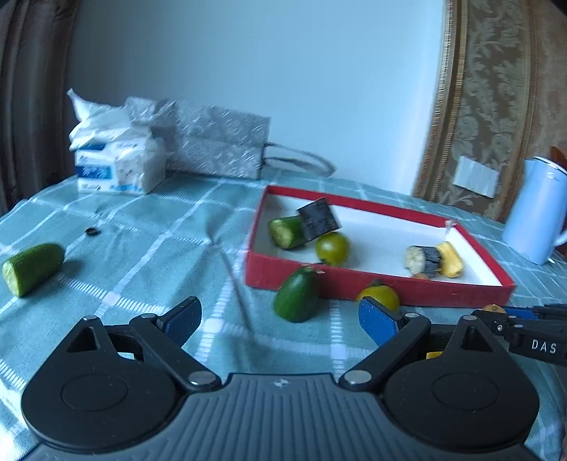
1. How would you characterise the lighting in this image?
Bright and fairly even
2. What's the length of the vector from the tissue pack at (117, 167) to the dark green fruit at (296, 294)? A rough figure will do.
around 32 cm
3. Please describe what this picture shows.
A black gripper reaches over a table covered with a patterned cloth, on which there are green and yellow fruit-like objects, a red-rimmed tray and several household items.
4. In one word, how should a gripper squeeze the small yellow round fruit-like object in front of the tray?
Gently
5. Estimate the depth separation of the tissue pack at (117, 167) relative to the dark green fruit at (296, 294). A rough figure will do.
around 14 cm
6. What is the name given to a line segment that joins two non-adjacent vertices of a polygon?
It is called a diagonal.
